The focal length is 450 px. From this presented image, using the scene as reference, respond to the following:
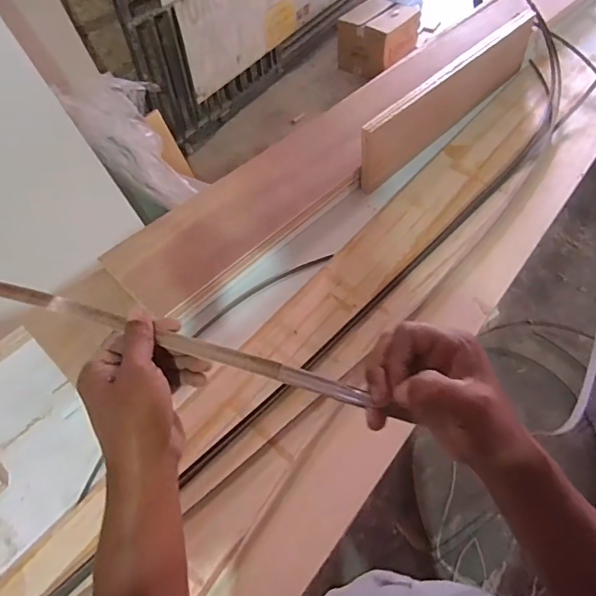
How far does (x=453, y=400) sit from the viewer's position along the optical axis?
0.29 meters

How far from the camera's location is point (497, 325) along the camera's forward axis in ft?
5.57

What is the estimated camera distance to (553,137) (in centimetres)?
109.6

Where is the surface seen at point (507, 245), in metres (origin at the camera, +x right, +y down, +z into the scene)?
(0.453, -0.115, 0.929)

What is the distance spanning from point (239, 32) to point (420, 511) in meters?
2.35

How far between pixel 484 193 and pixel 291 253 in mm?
471

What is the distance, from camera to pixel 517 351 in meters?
1.65

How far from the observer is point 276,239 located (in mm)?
889

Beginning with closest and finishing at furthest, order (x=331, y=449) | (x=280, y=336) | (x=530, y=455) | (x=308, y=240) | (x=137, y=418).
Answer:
(x=530, y=455) < (x=137, y=418) < (x=331, y=449) < (x=280, y=336) < (x=308, y=240)

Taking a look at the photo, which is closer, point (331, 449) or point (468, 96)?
point (331, 449)

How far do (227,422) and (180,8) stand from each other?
6.332 feet

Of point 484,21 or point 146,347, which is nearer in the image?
point 146,347

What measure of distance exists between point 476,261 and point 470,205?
0.15 metres

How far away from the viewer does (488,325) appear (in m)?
1.70

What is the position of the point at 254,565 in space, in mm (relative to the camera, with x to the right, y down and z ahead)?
(-54, 354, 657)

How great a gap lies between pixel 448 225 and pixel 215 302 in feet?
1.68

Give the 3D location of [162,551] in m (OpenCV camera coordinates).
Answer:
(-0.094, 0.178, 0.355)

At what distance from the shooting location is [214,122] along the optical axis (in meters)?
2.50

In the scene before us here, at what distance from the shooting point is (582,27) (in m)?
1.50

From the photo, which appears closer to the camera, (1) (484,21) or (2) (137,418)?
(2) (137,418)

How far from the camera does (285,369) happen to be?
14.54 inches

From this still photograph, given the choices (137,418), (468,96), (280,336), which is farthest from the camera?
(468,96)

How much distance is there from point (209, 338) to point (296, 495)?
30.2 centimetres
